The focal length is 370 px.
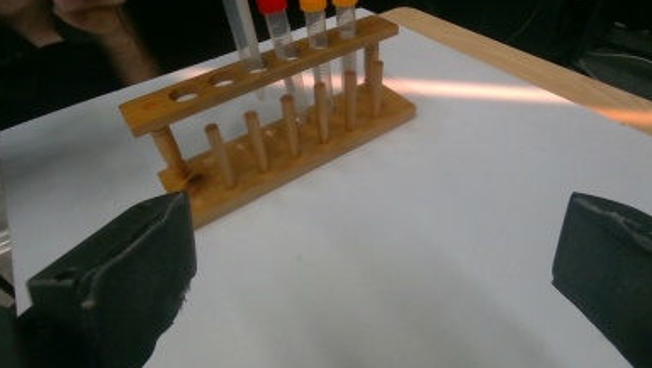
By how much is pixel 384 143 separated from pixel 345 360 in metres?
0.200

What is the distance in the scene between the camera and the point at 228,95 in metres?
0.275

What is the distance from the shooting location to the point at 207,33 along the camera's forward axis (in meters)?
1.170

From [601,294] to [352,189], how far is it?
242 mm

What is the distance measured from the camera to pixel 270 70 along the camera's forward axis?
11.41 inches

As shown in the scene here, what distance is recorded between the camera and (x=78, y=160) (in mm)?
364

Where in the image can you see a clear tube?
[243, 39]

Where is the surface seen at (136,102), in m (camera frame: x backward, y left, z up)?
(-0.269, 0.136, 0.059)

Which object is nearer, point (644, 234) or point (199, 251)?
point (644, 234)

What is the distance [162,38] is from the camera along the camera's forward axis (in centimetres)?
111.1

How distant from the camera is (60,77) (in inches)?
40.28

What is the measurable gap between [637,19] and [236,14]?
2207 millimetres

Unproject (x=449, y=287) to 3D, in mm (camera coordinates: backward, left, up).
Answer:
(-241, -81, -68)

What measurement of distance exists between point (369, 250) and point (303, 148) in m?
0.114

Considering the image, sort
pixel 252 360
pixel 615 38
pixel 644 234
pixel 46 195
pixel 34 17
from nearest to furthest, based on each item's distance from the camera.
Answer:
pixel 644 234
pixel 252 360
pixel 34 17
pixel 46 195
pixel 615 38

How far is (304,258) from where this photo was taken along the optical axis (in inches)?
10.47

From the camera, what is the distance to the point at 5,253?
108.5 cm

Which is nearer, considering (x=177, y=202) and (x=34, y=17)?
(x=177, y=202)
